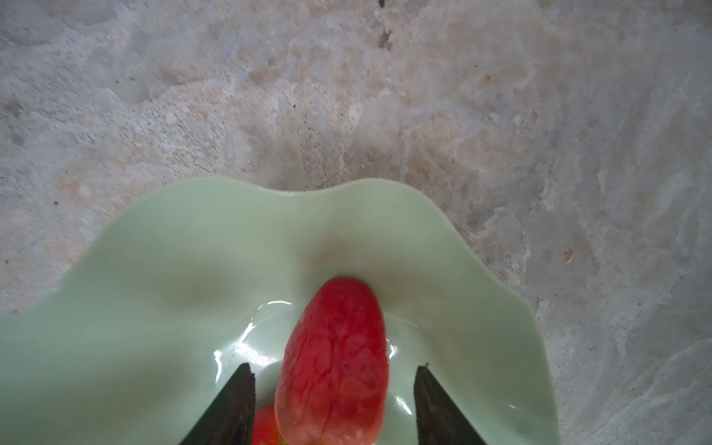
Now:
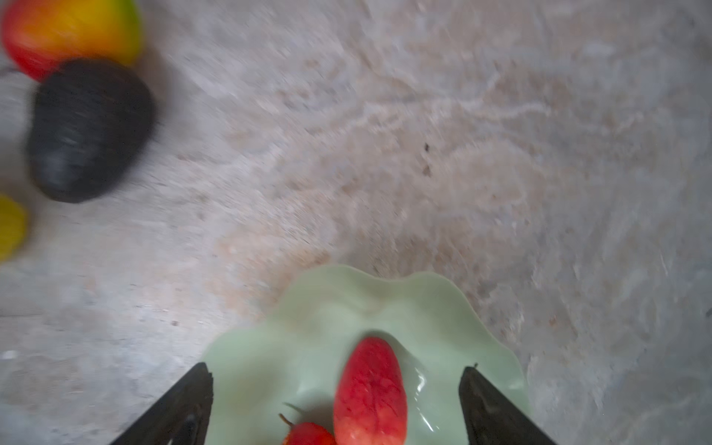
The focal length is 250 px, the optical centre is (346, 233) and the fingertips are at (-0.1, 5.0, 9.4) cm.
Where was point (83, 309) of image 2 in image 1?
out of view
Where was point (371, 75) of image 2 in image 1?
out of view
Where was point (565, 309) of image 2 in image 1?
[585, 236]
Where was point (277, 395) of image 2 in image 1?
[192, 389]
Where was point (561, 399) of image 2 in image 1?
[576, 350]
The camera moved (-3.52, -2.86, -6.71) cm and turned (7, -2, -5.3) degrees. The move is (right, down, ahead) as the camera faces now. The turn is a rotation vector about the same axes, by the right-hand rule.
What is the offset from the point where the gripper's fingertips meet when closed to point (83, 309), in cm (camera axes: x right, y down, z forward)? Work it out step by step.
Same point in image 1: out of view, so can't triangulate
Depth ≈ 18.9 cm
Right of the camera ≈ -19.9 cm
Down from the camera ≈ 5.3 cm
Offset = (right, down, depth) - fingertips = (-19.9, 5.3, 18.9) - (-0.1, 5.0, 9.4) = (-19.8, 0.3, 9.5) cm
Would closing now pinch that exact spot? no
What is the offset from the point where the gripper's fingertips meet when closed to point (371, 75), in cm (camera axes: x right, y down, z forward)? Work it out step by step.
Same point in image 1: out of view, so can't triangulate
Depth ≈ 20.9 cm
Right of the camera ≈ 2.1 cm
Down from the camera ≈ -12.4 cm
Offset = (right, down, depth) - fingertips = (2.1, -12.4, 20.9) - (-0.1, 5.0, 9.4) = (2.2, -17.4, 11.5) cm
Would closing now pinch that exact spot? no
